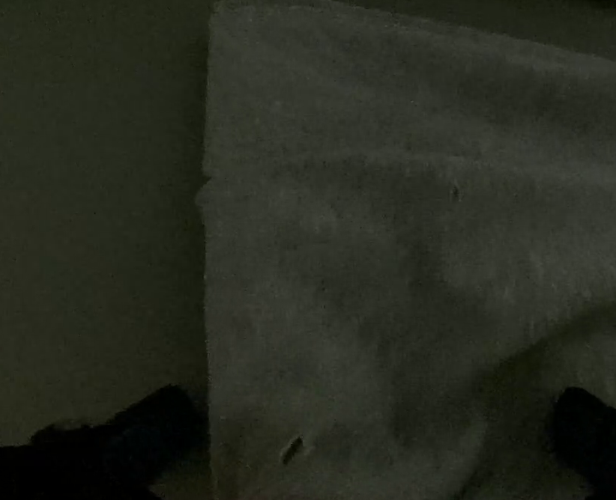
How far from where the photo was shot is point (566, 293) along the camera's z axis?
13.6 cm

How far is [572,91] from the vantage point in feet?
0.601

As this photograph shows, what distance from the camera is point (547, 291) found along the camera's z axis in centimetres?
13.6

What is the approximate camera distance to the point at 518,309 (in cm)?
13.4

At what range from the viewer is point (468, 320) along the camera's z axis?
0.136 meters
